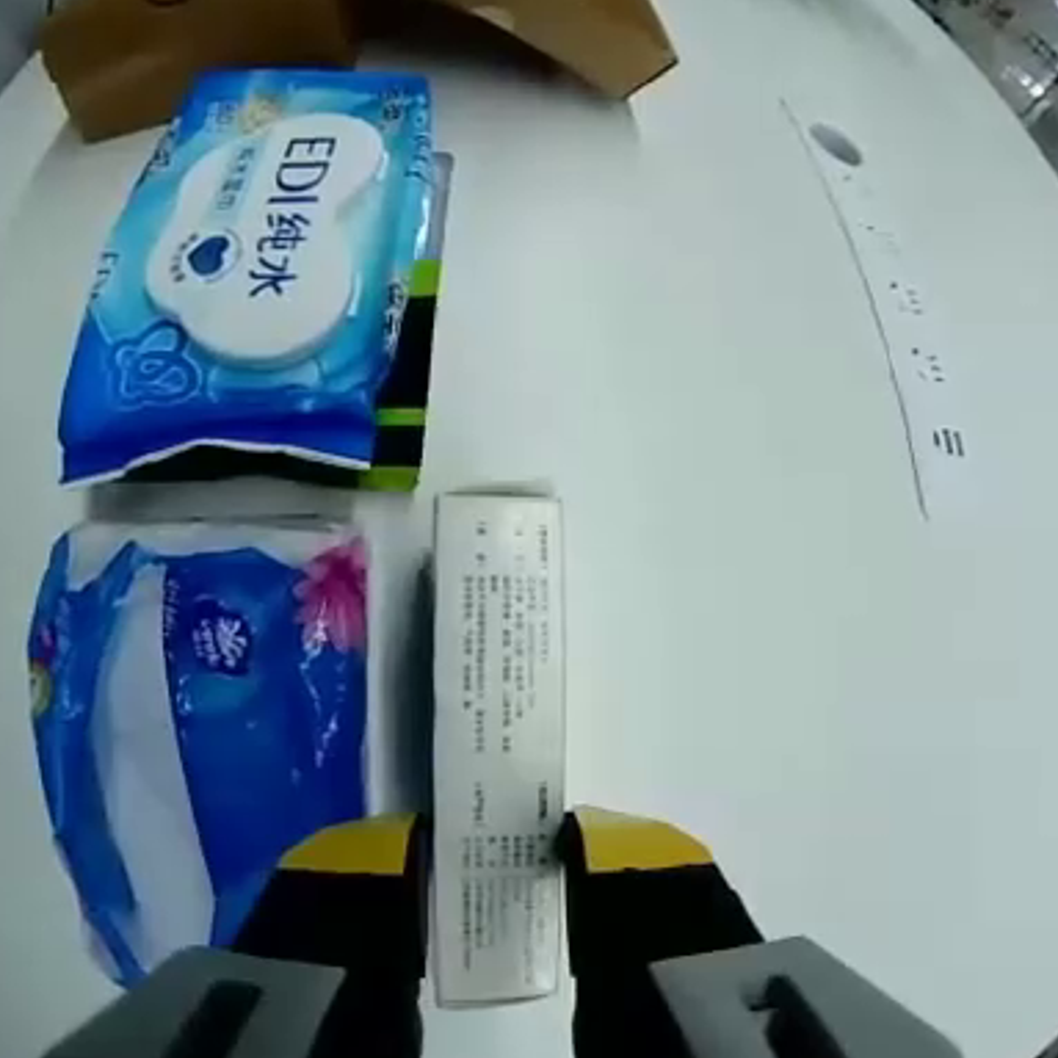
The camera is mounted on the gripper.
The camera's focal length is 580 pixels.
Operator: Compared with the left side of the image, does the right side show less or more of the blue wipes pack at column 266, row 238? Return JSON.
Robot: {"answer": "less"}
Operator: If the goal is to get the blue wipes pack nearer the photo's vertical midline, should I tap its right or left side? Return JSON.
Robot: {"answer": "left"}
